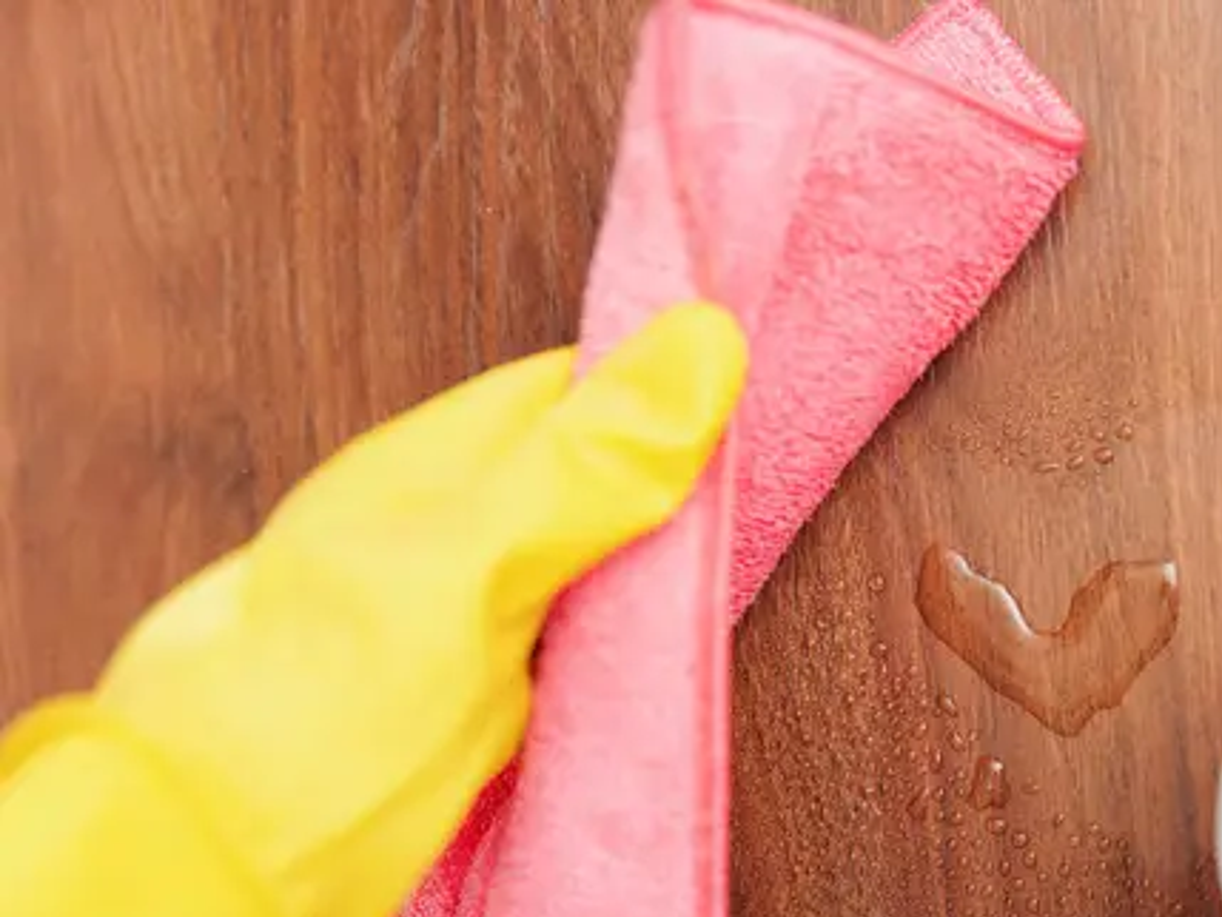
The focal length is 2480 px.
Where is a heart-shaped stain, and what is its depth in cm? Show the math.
Pixel: (1058, 653)
Edges: (921, 616), (1166, 645)
Apparent span = √((1166 − 921)² + (645 − 616)²) = 247 px
True span ≈ 5.6 cm
Distance from the camera = focal length × true span / apparent span = 2480 × 5.6 / 247 = 56.2 cm
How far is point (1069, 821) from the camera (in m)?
0.560
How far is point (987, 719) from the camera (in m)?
0.563
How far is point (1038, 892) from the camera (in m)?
0.561
